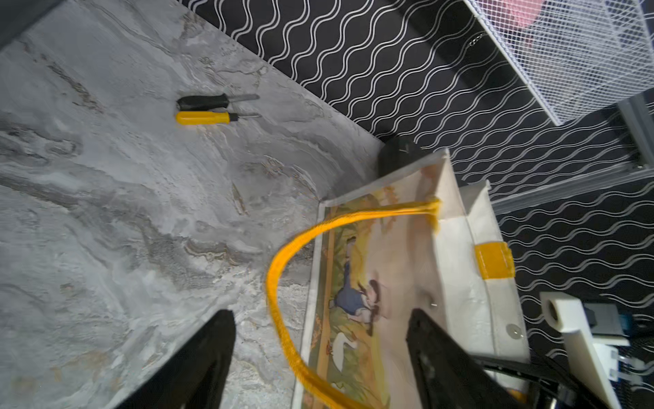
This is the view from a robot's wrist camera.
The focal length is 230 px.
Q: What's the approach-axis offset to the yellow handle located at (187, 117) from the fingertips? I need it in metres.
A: 0.286 m.
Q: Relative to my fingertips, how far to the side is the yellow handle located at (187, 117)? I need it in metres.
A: Left by 0.198 m.
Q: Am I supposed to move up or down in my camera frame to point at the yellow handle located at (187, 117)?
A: Up.
